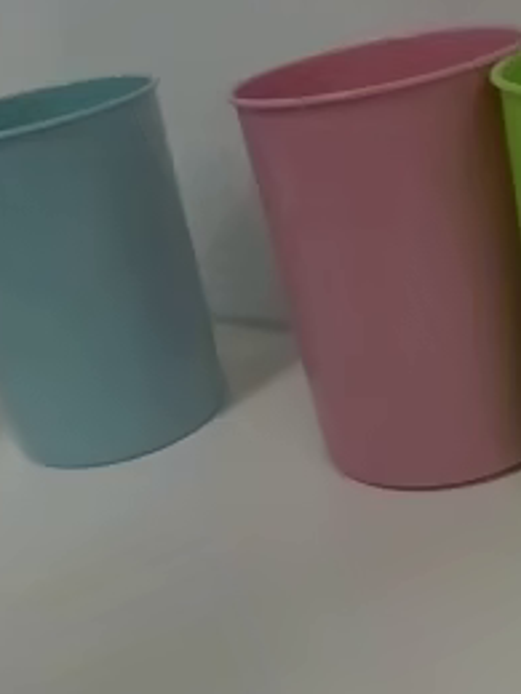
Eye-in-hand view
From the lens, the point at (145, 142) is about 24.5 inches away.
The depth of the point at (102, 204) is 23.8 inches.
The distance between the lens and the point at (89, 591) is 21.4 inches.
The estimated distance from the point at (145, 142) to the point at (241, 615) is 11.1 inches.
